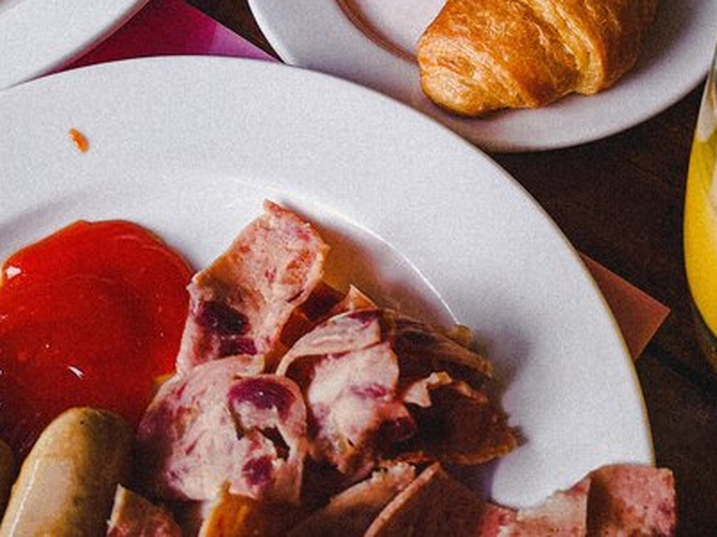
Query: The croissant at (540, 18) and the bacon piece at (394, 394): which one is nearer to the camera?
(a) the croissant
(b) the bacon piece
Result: b
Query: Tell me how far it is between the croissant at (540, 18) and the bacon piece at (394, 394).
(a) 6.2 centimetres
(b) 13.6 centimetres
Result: b
